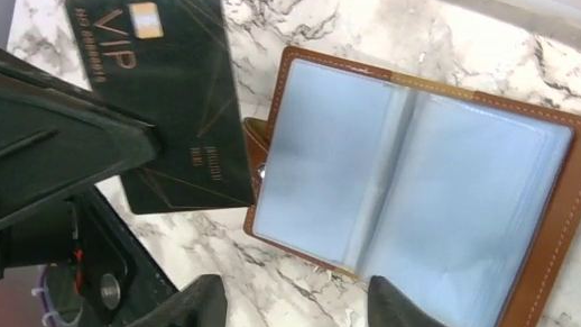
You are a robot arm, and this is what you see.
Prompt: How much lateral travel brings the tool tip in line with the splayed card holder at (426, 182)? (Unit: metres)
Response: right: 0.057

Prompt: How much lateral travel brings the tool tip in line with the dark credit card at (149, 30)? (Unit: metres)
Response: left: 0.050

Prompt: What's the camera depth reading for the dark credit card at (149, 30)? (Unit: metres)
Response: 0.165

